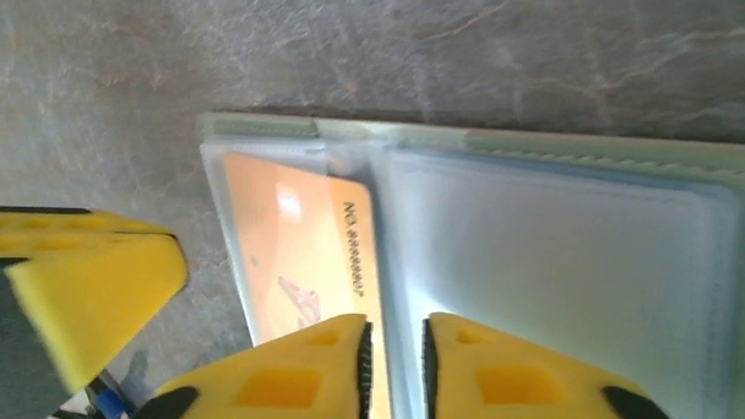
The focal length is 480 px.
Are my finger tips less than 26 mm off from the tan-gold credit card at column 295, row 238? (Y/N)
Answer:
N
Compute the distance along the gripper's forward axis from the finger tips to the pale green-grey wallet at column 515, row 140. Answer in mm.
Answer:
12
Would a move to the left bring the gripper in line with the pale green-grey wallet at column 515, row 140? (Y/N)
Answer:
N
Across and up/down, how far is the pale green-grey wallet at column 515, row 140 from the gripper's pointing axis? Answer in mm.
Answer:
21 to the right / 36 up
